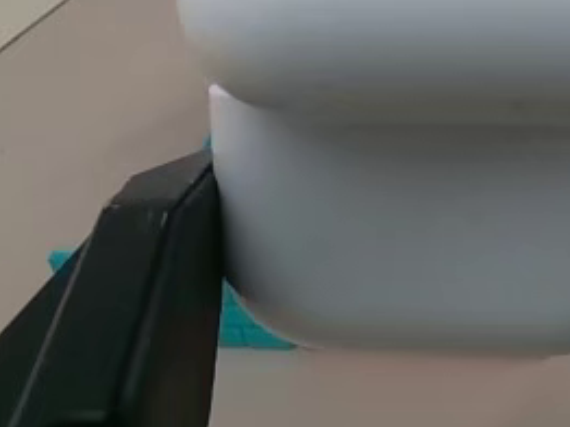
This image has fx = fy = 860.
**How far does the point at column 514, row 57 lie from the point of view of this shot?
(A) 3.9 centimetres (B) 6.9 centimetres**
(B)

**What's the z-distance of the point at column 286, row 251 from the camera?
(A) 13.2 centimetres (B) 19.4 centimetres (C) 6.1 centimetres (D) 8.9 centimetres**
(D)

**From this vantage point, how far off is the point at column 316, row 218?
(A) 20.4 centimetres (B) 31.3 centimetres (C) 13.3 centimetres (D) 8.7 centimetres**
(D)

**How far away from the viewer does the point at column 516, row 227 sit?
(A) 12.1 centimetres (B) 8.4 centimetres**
(B)

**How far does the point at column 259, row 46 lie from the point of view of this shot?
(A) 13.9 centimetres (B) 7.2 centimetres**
(B)

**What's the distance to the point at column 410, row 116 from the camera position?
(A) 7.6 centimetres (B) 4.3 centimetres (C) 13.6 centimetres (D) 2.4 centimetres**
(A)

